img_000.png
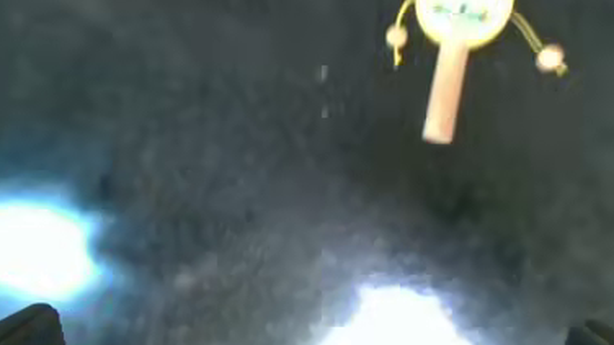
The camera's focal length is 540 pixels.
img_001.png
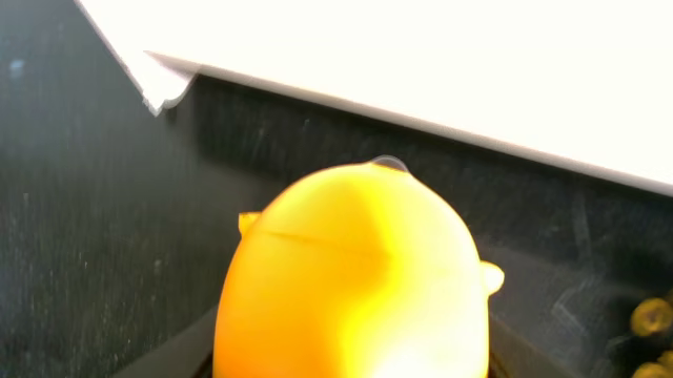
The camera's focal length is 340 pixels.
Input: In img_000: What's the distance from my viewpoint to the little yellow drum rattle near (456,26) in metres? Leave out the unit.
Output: 0.296
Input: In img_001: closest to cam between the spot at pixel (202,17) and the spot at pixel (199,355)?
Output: spot at pixel (199,355)
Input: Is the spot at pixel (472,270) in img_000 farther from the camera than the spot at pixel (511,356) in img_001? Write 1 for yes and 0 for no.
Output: 1
